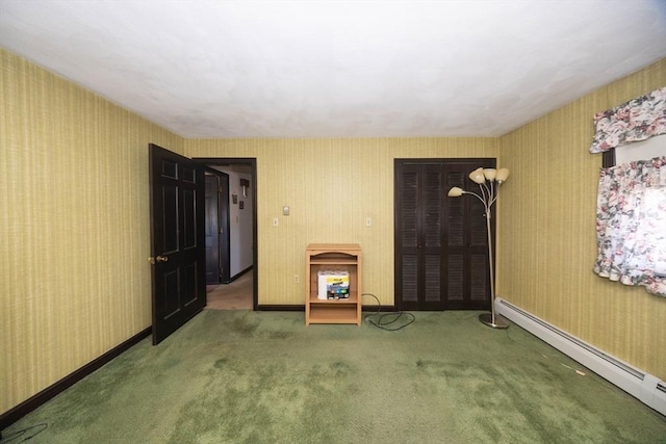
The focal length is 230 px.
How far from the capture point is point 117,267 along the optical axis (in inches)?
88.4

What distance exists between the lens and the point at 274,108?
231 cm

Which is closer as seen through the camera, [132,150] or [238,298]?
[132,150]

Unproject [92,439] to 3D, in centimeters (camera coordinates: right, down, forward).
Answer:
(-148, 133, 142)

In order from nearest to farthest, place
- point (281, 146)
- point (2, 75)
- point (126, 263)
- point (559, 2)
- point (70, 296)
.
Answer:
point (559, 2) < point (2, 75) < point (70, 296) < point (126, 263) < point (281, 146)

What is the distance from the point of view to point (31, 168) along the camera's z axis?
1.62 m

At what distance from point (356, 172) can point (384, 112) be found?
37.6 inches

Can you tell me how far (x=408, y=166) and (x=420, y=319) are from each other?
6.71 ft

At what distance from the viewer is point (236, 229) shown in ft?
16.0

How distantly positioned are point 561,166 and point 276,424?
335 cm

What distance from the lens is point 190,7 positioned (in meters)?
1.18

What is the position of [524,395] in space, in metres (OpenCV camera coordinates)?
(1.44, 1.31, 1.73)

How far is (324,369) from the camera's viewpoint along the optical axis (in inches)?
80.0

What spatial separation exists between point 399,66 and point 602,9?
40.6 inches

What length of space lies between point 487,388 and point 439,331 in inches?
34.6

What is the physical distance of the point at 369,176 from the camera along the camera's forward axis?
322 cm

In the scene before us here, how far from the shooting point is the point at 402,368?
2.05m

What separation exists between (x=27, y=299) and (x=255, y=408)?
1747 mm

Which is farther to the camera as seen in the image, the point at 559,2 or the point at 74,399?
the point at 74,399

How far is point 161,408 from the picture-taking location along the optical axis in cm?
163

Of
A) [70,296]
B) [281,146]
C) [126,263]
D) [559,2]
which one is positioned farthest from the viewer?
[281,146]

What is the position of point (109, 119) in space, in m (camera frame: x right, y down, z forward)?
(-2.11, -0.97, 2.18)

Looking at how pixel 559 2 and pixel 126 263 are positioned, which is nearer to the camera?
pixel 559 2
